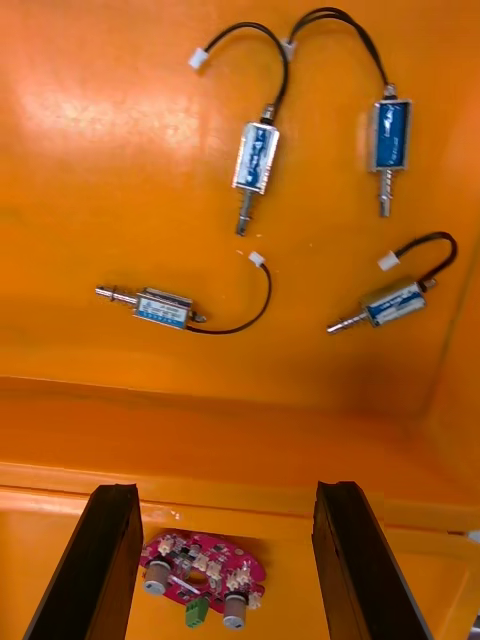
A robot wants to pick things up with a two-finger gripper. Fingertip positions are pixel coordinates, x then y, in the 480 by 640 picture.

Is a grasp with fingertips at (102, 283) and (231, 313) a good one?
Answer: Yes

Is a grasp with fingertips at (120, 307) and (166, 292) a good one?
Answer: No

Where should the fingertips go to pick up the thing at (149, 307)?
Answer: [[159, 334], [172, 276]]

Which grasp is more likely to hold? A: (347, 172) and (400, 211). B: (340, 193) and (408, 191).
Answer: B

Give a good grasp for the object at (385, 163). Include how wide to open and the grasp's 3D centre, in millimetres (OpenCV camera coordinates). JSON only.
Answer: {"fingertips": [[343, 164], [416, 161]], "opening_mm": 36, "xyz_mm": [74, -73, 194]}

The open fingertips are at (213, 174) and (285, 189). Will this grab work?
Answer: Yes

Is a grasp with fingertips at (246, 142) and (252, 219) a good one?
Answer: No

